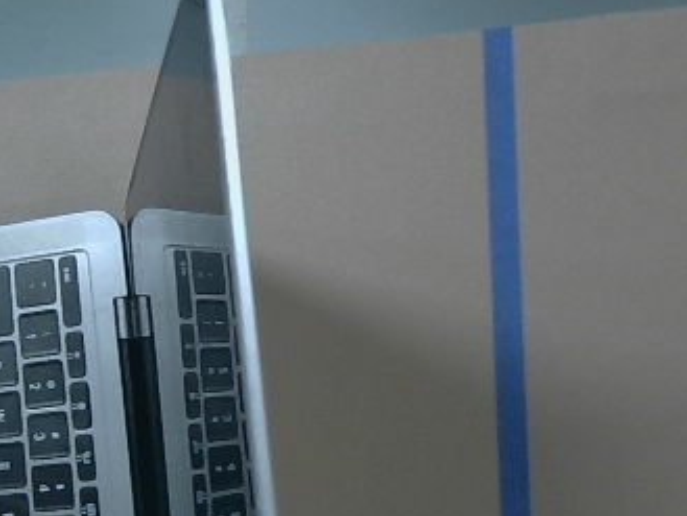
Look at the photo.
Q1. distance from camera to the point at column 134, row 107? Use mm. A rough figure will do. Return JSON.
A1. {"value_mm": 370}

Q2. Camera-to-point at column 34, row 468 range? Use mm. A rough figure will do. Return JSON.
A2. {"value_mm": 347}

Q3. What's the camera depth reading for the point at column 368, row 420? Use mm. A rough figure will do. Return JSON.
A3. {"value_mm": 339}

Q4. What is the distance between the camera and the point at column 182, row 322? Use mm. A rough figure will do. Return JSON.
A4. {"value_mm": 331}

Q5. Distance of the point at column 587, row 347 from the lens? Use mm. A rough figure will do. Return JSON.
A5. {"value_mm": 327}

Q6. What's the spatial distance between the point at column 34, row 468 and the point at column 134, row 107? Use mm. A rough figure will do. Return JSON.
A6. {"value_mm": 140}

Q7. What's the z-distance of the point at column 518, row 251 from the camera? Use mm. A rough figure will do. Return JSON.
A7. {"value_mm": 336}

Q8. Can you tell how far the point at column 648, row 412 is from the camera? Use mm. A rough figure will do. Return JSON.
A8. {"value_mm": 321}

